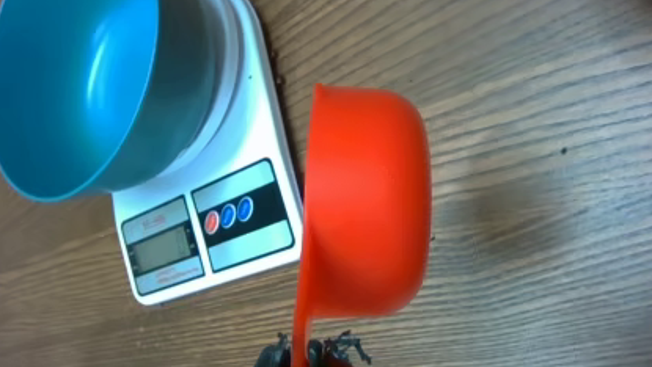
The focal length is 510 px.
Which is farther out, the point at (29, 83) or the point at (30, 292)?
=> The point at (30, 292) sits farther back.
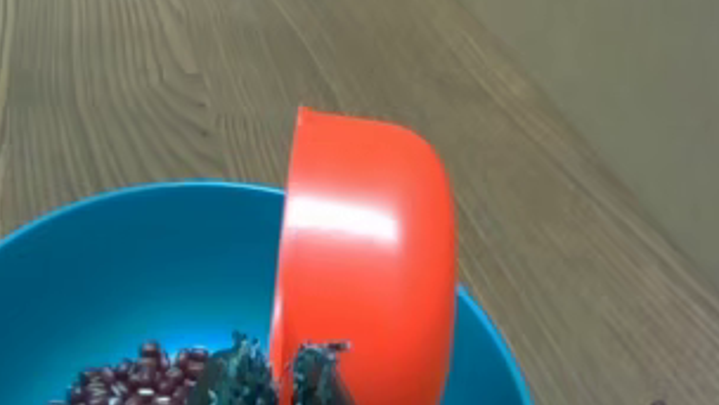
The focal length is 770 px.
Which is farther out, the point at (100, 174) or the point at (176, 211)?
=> The point at (100, 174) sits farther back.
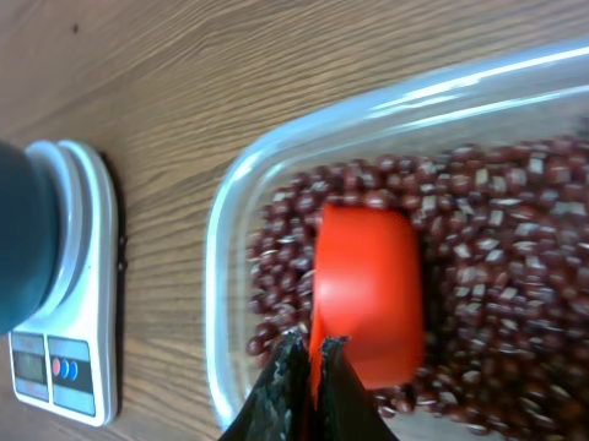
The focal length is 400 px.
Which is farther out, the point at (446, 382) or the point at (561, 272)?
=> The point at (446, 382) sits farther back.
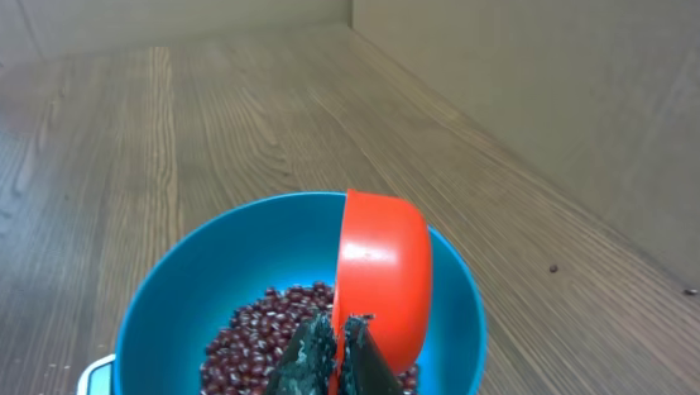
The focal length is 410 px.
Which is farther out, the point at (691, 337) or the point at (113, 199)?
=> The point at (113, 199) sits farther back.
